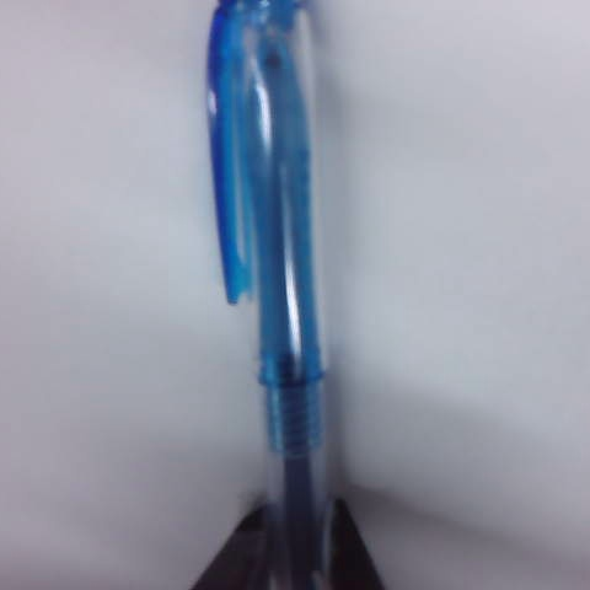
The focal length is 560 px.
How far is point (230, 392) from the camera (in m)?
0.089
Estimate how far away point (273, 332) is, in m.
0.080
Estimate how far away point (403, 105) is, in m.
0.083
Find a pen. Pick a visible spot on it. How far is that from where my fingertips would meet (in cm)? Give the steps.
Where the fingertips would meet: pixel (300, 510), depth ≈ 9.6 cm
Pen: pixel (259, 101), depth ≈ 7.2 cm
Forward = object depth − fingertip depth = 7.2 − 9.6 = -2.4 cm
Right of the fingertips ≈ -0.3 cm
Down from the fingertips ≈ -6.2 cm
Total distance = √(forward² + right² + down²) = √((-2.4)² + (-0.3)² + (-6.2)²) = 6.7 cm
